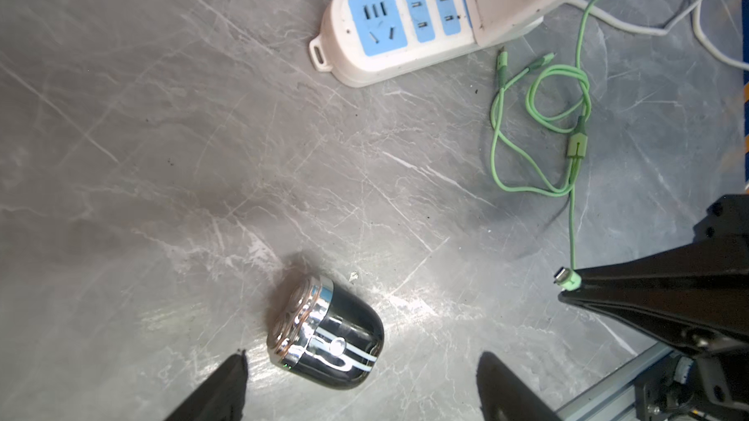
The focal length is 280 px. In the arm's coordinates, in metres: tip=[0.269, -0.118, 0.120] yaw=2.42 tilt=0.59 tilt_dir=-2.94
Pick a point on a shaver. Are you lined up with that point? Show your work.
Shaver: pixel (326, 333)
Going straight down, the gripper lands at: (317, 302)
Offset right in the image: about 0.006 m
Offset up in the image: about -0.019 m
Image right, in the arm's axes = (cos(yaw), sin(yaw)) = (cos(2.42), sin(2.42)) = (-0.751, 0.661)
Image up, in the arm's axes = (-sin(yaw), cos(yaw)) = (-0.661, -0.751)
Move = offset right * image right + offset up * image up = 0.006 * (-0.751, 0.661) + (-0.019) * (-0.661, -0.751) = (0.008, 0.018) m
Target = tip + move = (0.269, -0.118) + (0.008, 0.018) = (0.277, -0.100) m
Distance to move = sqrt(0.008^2 + 0.018^2) = 0.01970 m
Lined up (within 0.02 m)? 0.01970 < 0.02, so yes
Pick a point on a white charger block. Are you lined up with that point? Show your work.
White charger block: pixel (395, 25)
Going straight down, the gripper lands at: (317, 302)
Offset right in the image: about 0.052 m
Offset up in the image: about 0.163 m
Image right, in the arm's axes = (cos(yaw), sin(yaw)) = (cos(2.42), sin(2.42)) = (-0.751, 0.661)
Image up, in the arm's axes = (-sin(yaw), cos(yaw)) = (-0.661, -0.751)
Move = offset right * image right + offset up * image up = 0.052 * (-0.751, 0.661) + 0.163 * (-0.661, -0.751) = (-0.147, -0.088) m
Target = tip + move = (0.269, -0.118) + (-0.147, -0.088) = (0.122, -0.206) m
Distance to move = sqrt((-0.147)^2 + (-0.088)^2) = 0.171 m
Lined up (within 0.02 m)? 0.171 >= 0.02, so no
